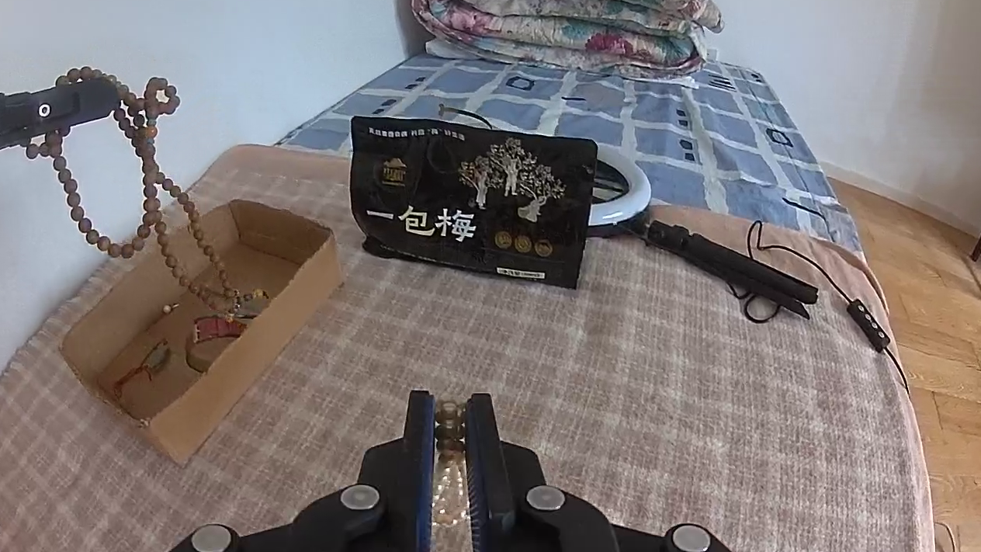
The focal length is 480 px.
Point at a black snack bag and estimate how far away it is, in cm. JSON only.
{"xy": [474, 206], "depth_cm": 45.2}
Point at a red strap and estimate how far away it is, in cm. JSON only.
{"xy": [213, 327], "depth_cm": 36.0}
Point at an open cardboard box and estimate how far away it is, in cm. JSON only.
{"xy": [250, 360], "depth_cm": 37.2}
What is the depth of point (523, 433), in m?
0.34
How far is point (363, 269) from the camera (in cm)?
50.0
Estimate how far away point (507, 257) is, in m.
0.46
